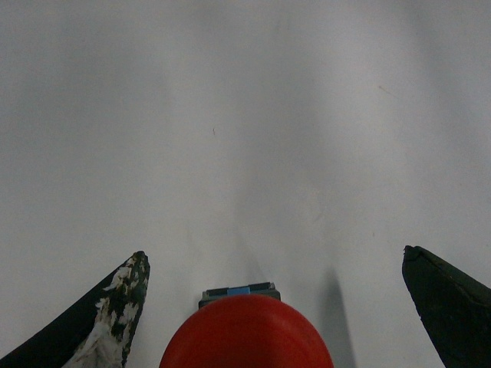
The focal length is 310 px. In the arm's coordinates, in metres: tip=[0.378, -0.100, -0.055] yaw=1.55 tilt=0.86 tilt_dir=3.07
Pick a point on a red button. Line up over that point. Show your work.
Red button: pixel (247, 333)
Spot straight below the gripper: (270, 267)
Error right in the picture ≈ -0.012 m
Error up in the picture ≈ -0.018 m
Picture right, in the arm's axes = (cos(yaw), sin(yaw)) = (cos(1.55), sin(1.55)) = (0.021, 1.000)
Picture up, in the arm's axes = (-sin(yaw), cos(yaw)) = (-1.000, 0.021)
Move = error right * picture right + error up * picture up = -0.012 * (0.021, 1.000) + (-0.018) * (-1.000, 0.021) = (0.018, -0.012) m
Target = tip + move = (0.378, -0.100) + (0.018, -0.012) = (0.396, -0.112) m
Distance to move = sqrt(0.018^2 + (-0.012)^2) = 0.022 m
Lined up already (within 0.02 m)? 0.022 >= 0.02, so no
